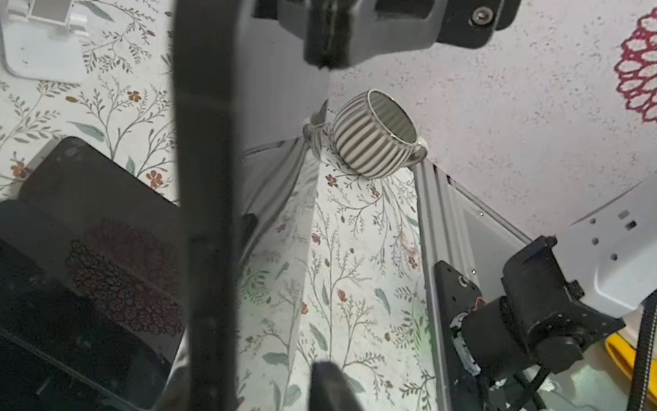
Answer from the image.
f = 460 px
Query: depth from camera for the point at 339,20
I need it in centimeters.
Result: 9.3
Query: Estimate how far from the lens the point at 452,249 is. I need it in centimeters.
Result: 66.5
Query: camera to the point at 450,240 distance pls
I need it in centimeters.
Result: 67.5
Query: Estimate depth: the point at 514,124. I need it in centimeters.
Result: 73.6
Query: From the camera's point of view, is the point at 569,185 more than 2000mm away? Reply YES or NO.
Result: NO
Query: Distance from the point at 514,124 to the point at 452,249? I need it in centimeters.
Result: 21.7
